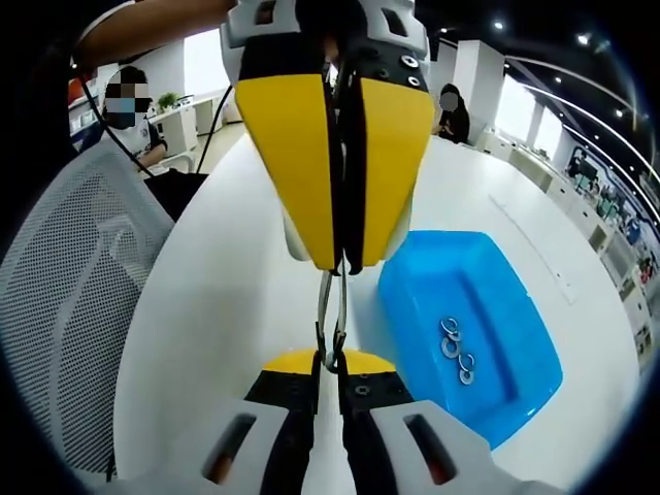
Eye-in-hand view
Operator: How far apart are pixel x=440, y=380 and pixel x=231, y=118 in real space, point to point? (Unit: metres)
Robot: Roughly 4.797 m
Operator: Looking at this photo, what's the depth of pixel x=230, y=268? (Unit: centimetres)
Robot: Roughly 19.1 cm
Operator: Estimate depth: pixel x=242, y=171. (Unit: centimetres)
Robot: Roughly 34.1 cm
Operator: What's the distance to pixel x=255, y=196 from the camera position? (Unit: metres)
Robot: Roughly 0.282 m
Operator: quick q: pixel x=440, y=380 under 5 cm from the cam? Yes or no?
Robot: No
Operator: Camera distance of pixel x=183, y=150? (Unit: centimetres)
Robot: Roughly 241.0 cm
